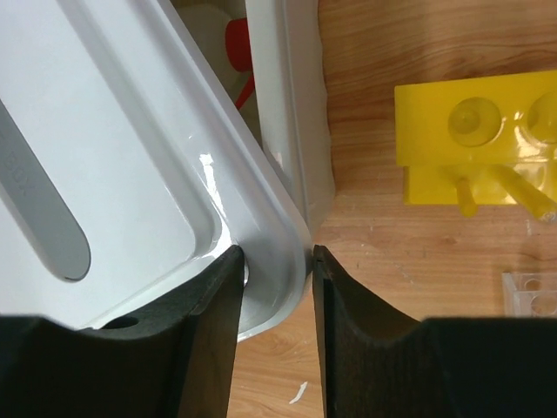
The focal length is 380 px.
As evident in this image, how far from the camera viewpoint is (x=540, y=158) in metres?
0.157

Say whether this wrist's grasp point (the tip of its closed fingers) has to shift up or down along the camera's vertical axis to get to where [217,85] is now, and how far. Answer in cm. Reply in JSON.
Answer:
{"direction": "up", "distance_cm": 6.6}

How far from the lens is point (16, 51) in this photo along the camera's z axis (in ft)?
0.539

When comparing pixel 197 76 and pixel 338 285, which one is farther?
pixel 197 76

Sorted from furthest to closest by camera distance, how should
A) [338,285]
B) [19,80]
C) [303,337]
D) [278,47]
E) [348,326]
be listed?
[303,337], [19,80], [278,47], [338,285], [348,326]

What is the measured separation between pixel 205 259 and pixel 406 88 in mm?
119

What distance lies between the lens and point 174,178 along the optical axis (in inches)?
5.91

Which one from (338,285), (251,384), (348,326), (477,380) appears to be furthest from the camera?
(251,384)

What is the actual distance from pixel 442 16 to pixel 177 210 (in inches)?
8.26

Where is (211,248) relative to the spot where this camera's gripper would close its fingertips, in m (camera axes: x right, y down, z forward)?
(-0.027, -0.003, 0.004)

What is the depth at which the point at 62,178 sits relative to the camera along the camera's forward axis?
173mm

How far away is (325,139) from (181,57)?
5.46 inches

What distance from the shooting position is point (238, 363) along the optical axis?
373mm

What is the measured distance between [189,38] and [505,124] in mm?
138

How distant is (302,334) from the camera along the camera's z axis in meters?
0.335

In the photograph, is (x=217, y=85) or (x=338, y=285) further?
(x=217, y=85)

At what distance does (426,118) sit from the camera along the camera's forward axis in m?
0.171

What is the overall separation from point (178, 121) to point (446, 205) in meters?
0.199

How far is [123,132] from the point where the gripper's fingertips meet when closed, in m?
0.080

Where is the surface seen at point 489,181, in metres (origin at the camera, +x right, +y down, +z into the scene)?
(0.136, -0.018, 0.234)

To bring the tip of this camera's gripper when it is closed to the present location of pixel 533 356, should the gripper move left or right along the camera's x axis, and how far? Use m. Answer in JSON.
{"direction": "right", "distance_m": 0.022}

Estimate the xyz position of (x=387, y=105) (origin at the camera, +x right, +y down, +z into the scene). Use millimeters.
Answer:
(78, -73, 262)

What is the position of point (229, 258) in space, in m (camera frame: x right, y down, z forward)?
(-0.016, 0.016, 0.126)

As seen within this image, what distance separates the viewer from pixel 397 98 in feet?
0.573

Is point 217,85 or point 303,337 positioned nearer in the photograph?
point 217,85

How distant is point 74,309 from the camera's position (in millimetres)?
194

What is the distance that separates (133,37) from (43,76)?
0.051 meters
